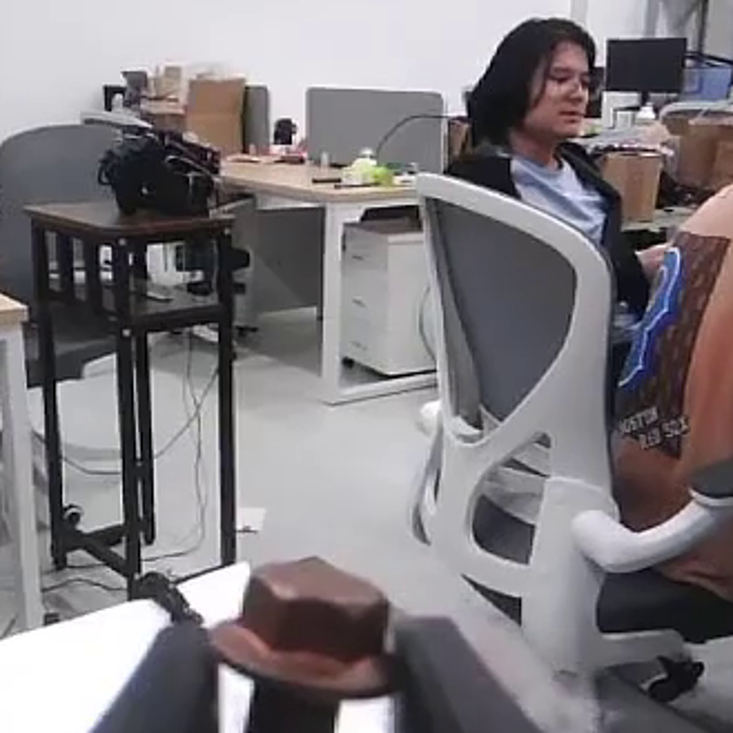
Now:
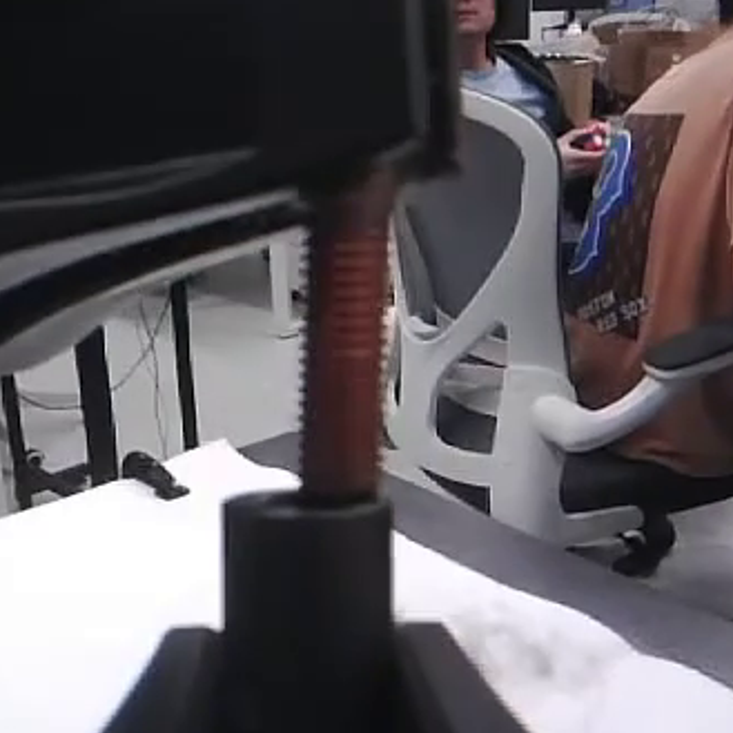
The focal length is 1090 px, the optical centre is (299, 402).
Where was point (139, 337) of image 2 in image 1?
[185, 401]
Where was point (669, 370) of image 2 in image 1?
[715, 498]
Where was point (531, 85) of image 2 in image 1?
[592, 189]
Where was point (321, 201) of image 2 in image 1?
moved
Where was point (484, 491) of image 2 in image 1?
[517, 602]
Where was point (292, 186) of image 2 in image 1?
moved
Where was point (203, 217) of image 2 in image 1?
moved
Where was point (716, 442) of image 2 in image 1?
out of view
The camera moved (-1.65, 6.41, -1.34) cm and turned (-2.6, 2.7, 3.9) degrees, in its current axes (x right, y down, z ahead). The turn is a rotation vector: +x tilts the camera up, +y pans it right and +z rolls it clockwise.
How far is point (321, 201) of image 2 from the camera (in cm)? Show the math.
Match in image 1: it moved, so can't triangulate
Depth ≈ 10.8 cm
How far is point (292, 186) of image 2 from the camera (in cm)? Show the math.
Match in image 1: it moved, so can't triangulate
Depth ≈ 10.6 cm
